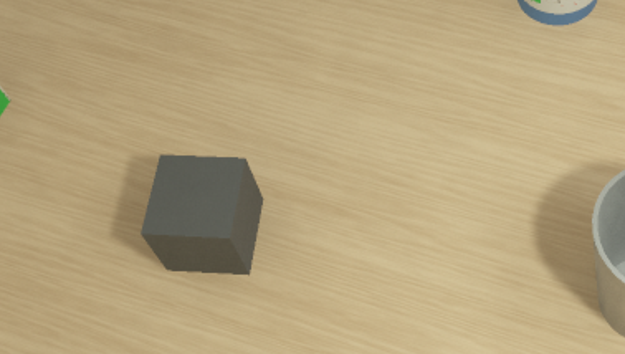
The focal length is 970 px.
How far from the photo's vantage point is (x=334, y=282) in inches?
26.91

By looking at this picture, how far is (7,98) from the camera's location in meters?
0.80

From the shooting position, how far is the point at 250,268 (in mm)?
698

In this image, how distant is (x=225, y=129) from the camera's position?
2.496ft

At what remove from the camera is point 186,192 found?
0.67 meters

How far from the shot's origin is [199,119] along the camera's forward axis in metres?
0.77

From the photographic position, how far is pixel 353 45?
781 mm

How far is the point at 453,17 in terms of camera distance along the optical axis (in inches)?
30.69
